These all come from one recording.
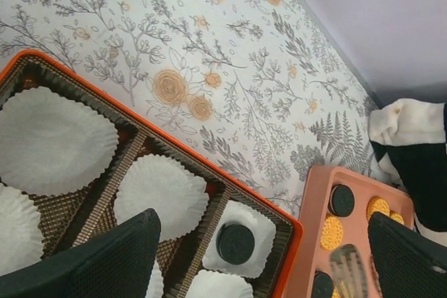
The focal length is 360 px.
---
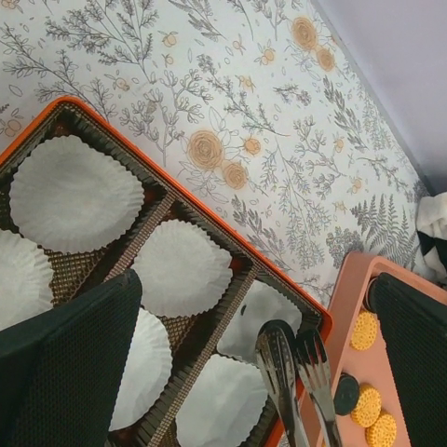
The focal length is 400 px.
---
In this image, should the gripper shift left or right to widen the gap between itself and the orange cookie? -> left
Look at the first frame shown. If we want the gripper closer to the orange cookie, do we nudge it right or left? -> right
